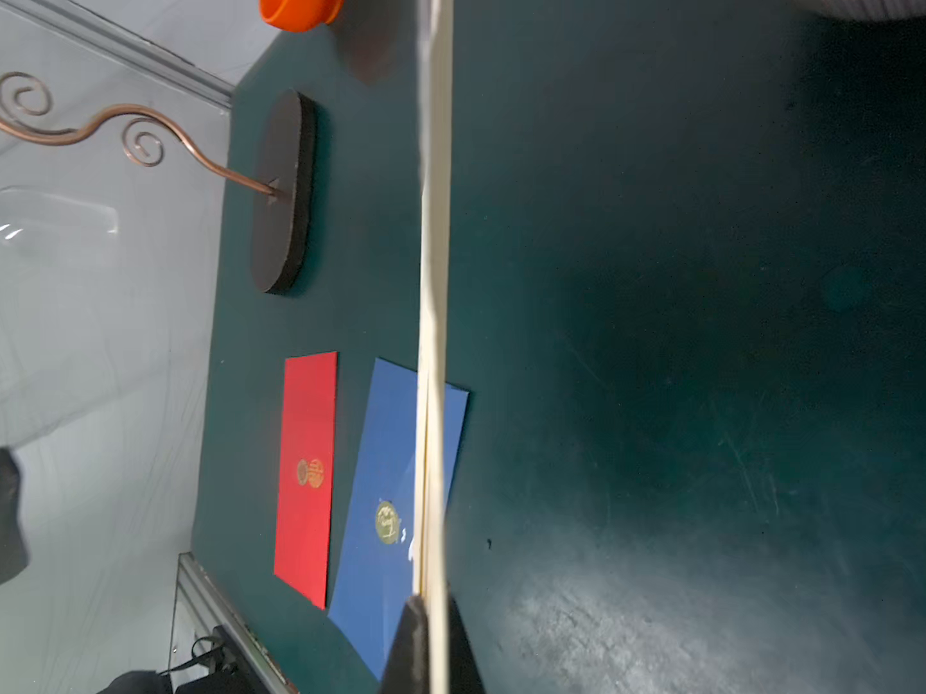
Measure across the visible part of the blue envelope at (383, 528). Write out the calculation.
Actual size ~ 21.6 cm
Edge pixels: (360, 655), (412, 371)
Size in the image = sqrt((412 - 360)**2 + (655 - 371)**2) = 289 px
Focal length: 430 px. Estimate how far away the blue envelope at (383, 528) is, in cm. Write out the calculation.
Depth = focal length * actual size / size in the image = 430 * 21.6 / 289 = 32.1 cm
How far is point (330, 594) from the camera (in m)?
0.383
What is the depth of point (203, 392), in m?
0.722
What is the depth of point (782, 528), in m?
0.164
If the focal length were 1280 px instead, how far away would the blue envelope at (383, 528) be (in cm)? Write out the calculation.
Depth = focal length * actual size / size in the image = 1280 * 21.6 / 289 = 95.7 cm
